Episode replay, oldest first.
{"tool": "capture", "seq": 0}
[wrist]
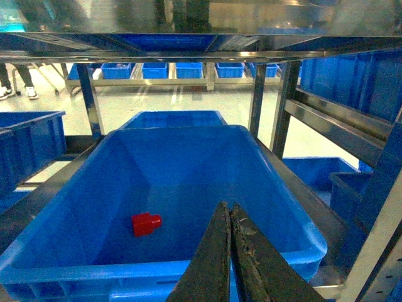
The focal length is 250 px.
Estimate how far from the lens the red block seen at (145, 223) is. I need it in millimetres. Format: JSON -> {"value_mm": 507}
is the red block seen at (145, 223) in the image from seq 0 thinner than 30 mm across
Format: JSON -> {"value": false}
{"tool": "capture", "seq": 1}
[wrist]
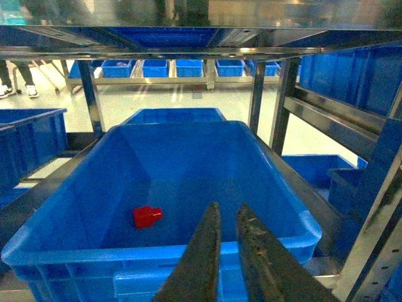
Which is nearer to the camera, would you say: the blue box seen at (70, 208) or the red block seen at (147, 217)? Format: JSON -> {"value": "blue box"}
